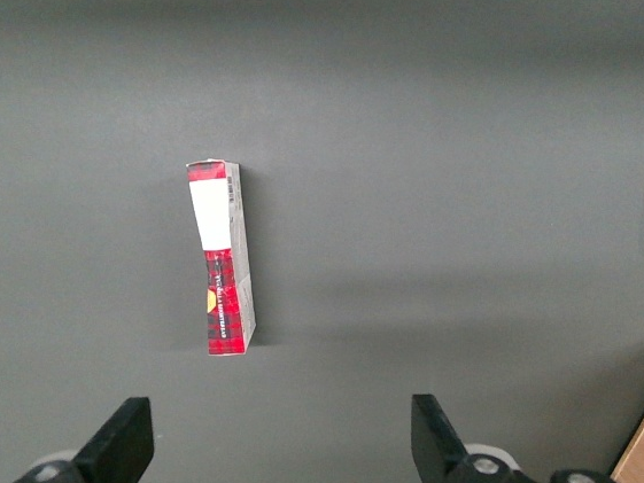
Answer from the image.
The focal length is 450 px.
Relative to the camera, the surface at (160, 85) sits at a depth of 20.0 inches.
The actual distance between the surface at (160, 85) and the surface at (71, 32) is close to 4.4 inches.
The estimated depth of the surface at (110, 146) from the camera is 20.3 inches.
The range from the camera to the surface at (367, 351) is 22.4 inches.
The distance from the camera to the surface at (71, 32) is 19.5 inches.
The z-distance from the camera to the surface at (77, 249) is 21.0 inches.
